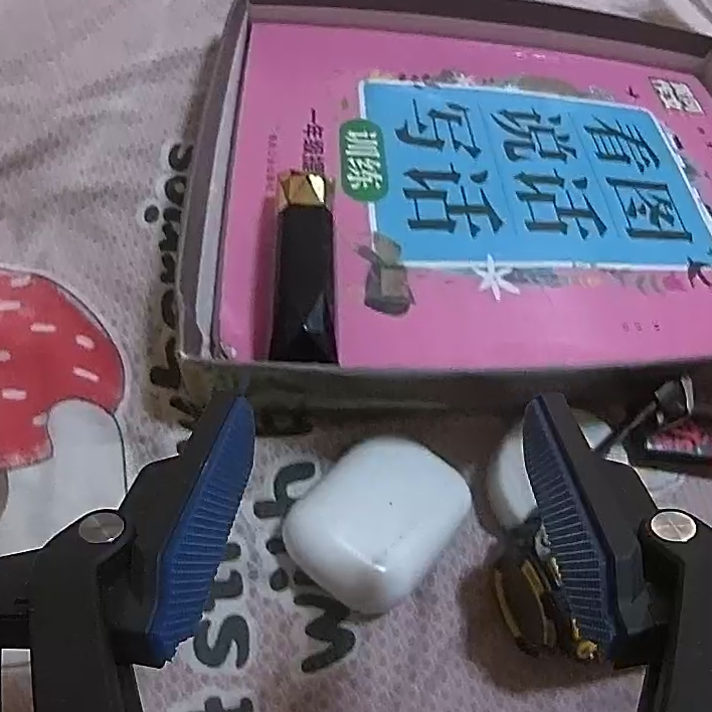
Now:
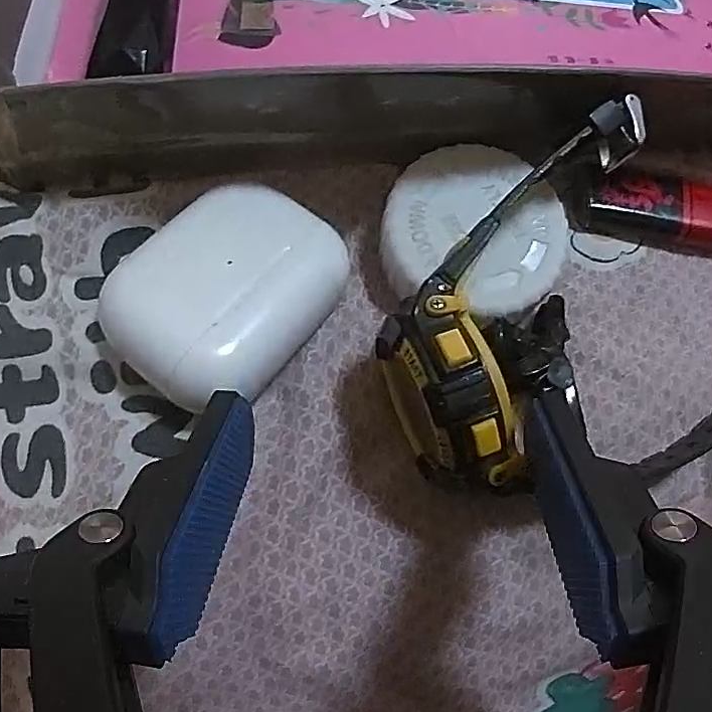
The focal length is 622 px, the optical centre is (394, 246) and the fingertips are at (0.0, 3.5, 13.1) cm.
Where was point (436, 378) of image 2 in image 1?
[548, 585]
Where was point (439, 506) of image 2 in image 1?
[527, 670]
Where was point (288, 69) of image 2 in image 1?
[438, 369]
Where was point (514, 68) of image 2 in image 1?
[602, 365]
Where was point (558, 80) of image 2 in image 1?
[633, 368]
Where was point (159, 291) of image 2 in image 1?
[335, 522]
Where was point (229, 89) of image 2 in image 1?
[392, 379]
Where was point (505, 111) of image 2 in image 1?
[590, 385]
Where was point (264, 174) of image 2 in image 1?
[403, 422]
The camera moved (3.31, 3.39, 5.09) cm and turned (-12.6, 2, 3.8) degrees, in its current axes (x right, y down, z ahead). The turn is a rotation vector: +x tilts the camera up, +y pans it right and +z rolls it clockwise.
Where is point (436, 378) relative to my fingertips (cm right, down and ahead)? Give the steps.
Same point in image 1: (548, 585)
Lens distortion: too large to triangulate
Depth by eye ≈ 11.8 cm
Right of the camera = (x − centre x) × depth / focal length = (436 − 394) × 11.8 / 622 = 0.8 cm
Down from the camera = (y − centre y) × depth / focal length = (378 − 246) × 11.8 / 622 = 2.5 cm
Offset = (right, down, depth) − fingertips = (0.8, 2.5, 11.8) − (0.0, 3.5, 13.1) = (0.8, -1.0, -1.3) cm
Would the fingertips close on that exact spot? maybe
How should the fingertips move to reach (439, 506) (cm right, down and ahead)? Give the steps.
Same point in image 1: (527, 670)
Lens distortion: too large to triangulate
Depth by eye ≈ 13.7 cm
Right of the camera ≈ 1.1 cm
Down from the camera ≈ 6.1 cm
Offset = (right, down, depth) − fingertips = (1.1, 6.1, 13.7) − (0.0, 3.5, 13.1) = (1.1, 2.6, 0.6) cm
Would the fingertips close on that exact spot? no
